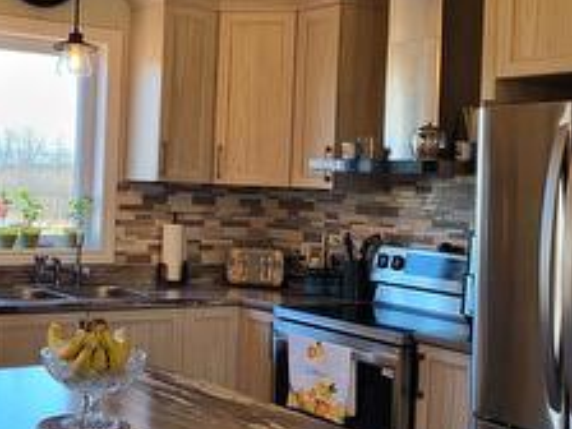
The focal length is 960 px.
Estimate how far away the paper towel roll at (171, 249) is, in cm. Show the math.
Edge pixels: (175, 222), (172, 284)
Actual span ~ 31.3 cm
Span in the image = sqrt((175 - 172)**2 + (284 - 222)**2) = 62 px
Distance = focal length * actual span / span in the image = 960 * 31.3 / 62 = 484.6 cm
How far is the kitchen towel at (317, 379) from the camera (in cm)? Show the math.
Edge pixels: (323, 341), (324, 420)
Actual span ~ 31.8 cm
Span in the image = sqrt((324 - 323)**2 + (420 - 341)**2) = 79 px
Distance = focal length * actual span / span in the image = 960 * 31.8 / 79 = 386.4 cm
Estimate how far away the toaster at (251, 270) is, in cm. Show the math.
Edge pixels: (225, 268), (284, 268)
Actual span ~ 30.4 cm
Span in the image = 284 - 225 = 59 px
Distance = focal length * actual span / span in the image = 960 * 30.4 / 59 = 494.6 cm
